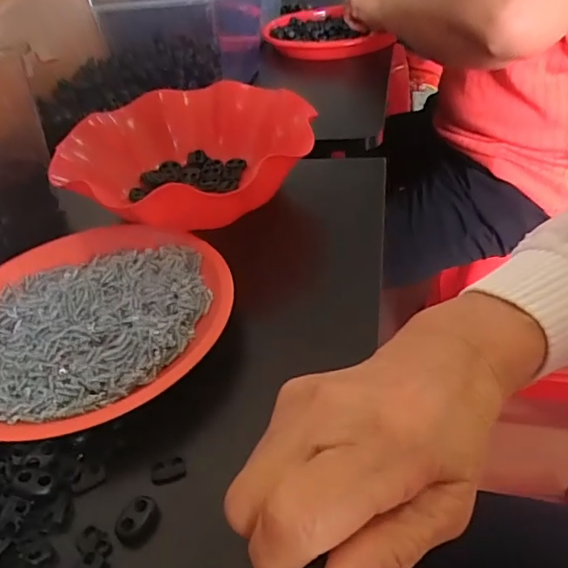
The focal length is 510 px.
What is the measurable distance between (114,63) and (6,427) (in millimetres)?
605

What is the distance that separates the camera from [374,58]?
85.1cm

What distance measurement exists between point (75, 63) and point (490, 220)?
0.695m

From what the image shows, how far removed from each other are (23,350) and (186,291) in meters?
0.113

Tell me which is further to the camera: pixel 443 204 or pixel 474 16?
pixel 443 204

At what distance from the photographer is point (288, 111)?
1.612 ft

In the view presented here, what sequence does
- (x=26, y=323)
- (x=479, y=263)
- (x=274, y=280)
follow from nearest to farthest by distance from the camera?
1. (x=26, y=323)
2. (x=274, y=280)
3. (x=479, y=263)

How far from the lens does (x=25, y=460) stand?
27.1 centimetres

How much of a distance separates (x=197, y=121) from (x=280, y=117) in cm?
9.5

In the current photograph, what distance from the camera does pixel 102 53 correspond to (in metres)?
0.818

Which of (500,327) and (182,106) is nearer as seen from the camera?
(500,327)

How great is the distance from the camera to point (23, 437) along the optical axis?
10.52 inches

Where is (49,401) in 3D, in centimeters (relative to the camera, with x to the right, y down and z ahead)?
(-13.7, 6.8, 29.9)

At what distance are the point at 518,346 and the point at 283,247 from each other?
313 mm

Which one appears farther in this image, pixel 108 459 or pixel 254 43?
pixel 254 43

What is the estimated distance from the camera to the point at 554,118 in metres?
0.720

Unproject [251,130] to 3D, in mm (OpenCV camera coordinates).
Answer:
(-33, -156, 523)

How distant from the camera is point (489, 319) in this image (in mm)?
232

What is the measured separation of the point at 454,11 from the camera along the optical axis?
576 mm

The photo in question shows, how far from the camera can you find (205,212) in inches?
15.66

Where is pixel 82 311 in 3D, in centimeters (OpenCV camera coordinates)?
(-14.1, 1.9, 36.1)

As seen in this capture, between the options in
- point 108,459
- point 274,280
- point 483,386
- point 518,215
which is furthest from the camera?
point 518,215

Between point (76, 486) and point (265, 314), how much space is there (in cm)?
25.6
